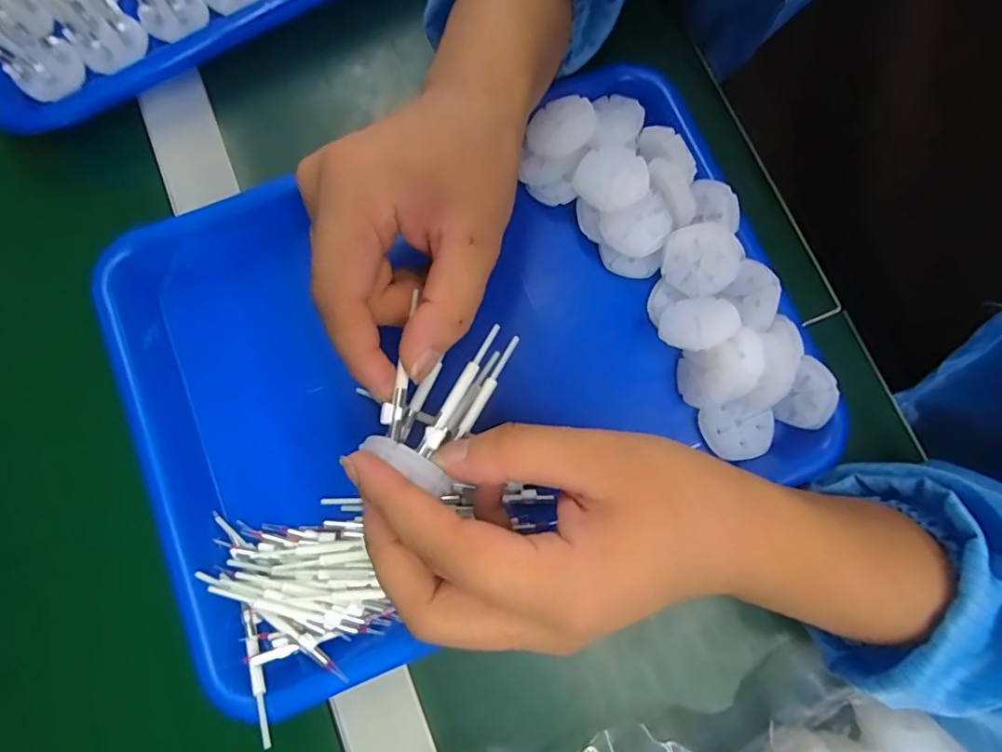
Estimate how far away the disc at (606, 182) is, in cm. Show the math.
Opposite edges: (572, 180), (649, 180)
Real span ~ 4.1 cm
Span in the image = 649 - 572 = 77 px
Focal length ~ 530 px
Depth = focal length * real span / span in the image = 530 * 4.1 / 77 = 28.2 cm
